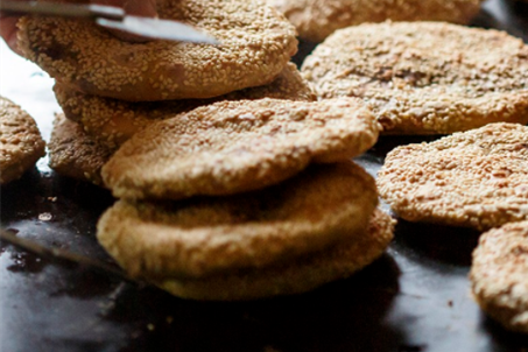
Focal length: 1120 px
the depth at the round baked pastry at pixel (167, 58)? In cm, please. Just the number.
41.6
